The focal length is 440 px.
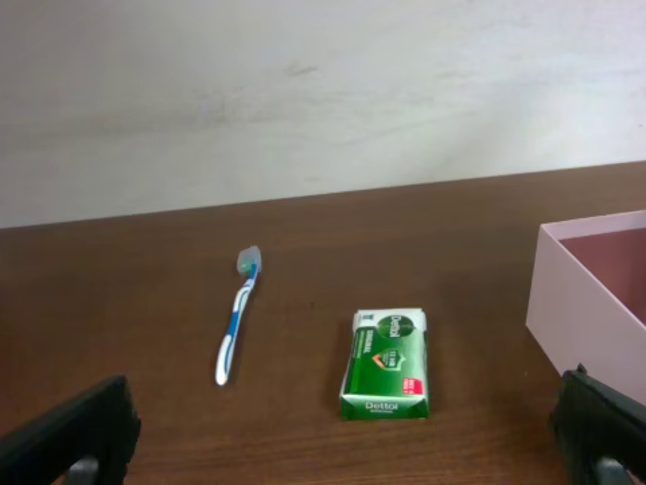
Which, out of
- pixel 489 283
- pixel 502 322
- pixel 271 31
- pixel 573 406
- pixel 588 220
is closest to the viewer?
pixel 573 406

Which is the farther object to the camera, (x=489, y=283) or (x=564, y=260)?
(x=489, y=283)

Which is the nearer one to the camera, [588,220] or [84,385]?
[588,220]

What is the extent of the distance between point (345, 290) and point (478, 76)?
0.335m

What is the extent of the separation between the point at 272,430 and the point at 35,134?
1.759ft

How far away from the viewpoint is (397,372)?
283mm

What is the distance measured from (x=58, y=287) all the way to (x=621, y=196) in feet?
2.165

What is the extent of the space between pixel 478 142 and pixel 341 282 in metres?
0.303

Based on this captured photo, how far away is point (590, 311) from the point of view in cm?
24.9

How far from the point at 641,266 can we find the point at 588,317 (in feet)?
0.355

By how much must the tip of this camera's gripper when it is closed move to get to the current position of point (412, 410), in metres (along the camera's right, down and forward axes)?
(0.052, 0.072, 0.178)

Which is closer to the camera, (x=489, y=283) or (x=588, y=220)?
(x=588, y=220)

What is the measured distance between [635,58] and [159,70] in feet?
1.963

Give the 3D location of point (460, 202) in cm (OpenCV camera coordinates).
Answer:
(17.6, -5.1, 54.9)

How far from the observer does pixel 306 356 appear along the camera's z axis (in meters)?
0.349

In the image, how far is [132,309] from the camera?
0.441m

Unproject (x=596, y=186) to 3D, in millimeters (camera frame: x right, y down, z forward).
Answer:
(352, -72, 539)

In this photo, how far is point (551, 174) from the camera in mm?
586

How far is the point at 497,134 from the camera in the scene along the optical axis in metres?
0.578

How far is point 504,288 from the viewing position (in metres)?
0.388

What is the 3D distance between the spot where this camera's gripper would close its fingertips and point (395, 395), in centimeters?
19.1

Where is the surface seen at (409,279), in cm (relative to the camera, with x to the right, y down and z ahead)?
(8.5, 3.6, 42.0)

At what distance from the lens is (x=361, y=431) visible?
281 millimetres

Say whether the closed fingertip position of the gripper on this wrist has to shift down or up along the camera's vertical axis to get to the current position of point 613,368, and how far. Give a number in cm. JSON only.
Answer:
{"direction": "down", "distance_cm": 3.6}

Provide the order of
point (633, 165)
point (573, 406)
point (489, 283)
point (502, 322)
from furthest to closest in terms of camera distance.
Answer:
point (633, 165) → point (489, 283) → point (502, 322) → point (573, 406)

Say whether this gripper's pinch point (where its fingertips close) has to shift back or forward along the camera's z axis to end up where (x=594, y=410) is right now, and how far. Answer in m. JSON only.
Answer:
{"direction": "back", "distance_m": 0.017}

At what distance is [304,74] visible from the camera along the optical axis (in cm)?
55.1
